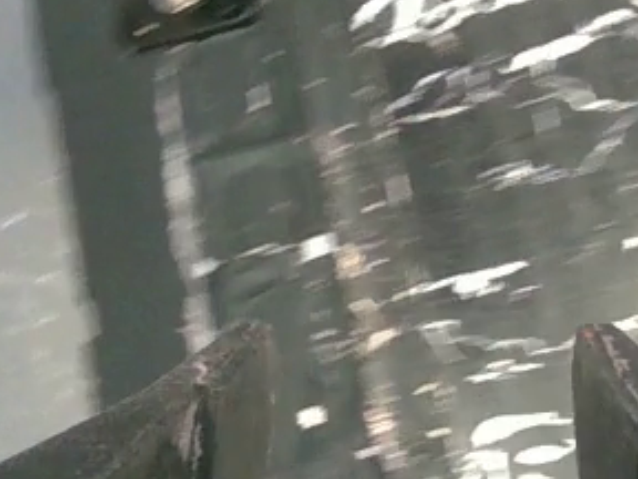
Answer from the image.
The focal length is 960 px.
Q1. Pixel (x=311, y=23) is how far from the camera? [centimeters]
A1. 46.5 centimeters

Q2. What margin of depth does pixel (x=187, y=89) have over pixel (x=479, y=347)? [centimeters]
A2. 6.3 centimeters

Q3. Looking at this photo, what's the depth of pixel (x=313, y=256)? [centimeters]
A3. 43.8 centimeters

Q4. If I'm looking through this camera, how far away is pixel (x=342, y=174)? [centimeters]
A4. 44.3 centimeters

Q5. Pixel (x=3, y=287) — depth? [centimeters]
A5. 47.1 centimeters

